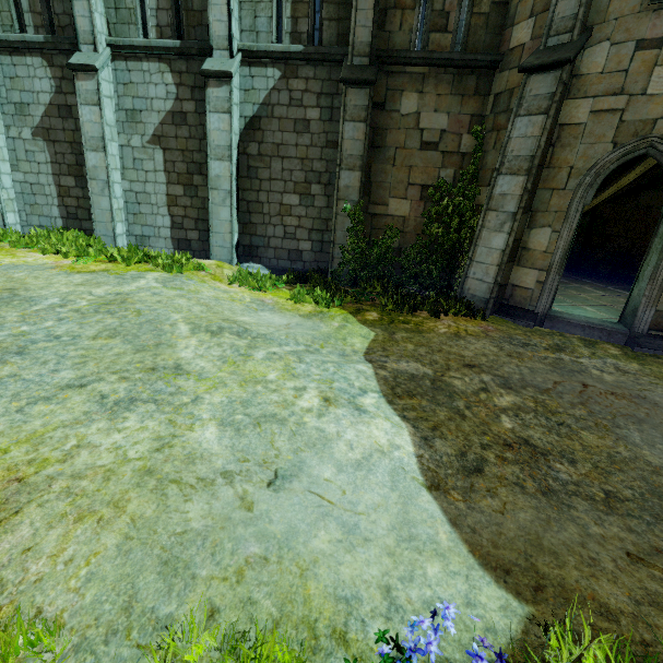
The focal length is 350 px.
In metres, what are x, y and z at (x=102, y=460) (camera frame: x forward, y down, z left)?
(2.82, 1.04, 1.85)

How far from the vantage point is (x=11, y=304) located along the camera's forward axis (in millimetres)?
5785

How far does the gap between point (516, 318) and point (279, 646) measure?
832 cm

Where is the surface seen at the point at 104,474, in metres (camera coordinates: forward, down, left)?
(2.69, 1.10, 1.74)

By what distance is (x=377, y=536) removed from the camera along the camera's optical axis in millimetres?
2678

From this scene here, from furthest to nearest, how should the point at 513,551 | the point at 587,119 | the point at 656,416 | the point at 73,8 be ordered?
the point at 73,8, the point at 587,119, the point at 656,416, the point at 513,551

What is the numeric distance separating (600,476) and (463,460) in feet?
4.85

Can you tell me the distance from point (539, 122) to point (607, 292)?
306 inches

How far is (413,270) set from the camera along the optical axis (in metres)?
9.95

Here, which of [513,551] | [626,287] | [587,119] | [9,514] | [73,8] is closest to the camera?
[9,514]

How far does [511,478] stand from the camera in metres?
3.42

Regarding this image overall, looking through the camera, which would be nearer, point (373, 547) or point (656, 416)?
point (373, 547)

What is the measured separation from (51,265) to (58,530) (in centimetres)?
806

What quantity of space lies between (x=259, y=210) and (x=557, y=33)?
788 centimetres

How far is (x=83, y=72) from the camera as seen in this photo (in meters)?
9.36

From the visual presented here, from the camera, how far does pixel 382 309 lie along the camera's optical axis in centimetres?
808

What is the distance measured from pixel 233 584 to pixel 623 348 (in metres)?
8.72

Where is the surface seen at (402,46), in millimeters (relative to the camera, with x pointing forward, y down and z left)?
(8819, -7210, -1795)

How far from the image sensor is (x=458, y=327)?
7582 millimetres

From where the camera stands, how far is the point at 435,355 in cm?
612

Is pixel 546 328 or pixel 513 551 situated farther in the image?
pixel 546 328

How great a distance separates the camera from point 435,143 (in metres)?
9.32

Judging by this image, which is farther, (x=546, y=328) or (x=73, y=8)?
(x=73, y=8)
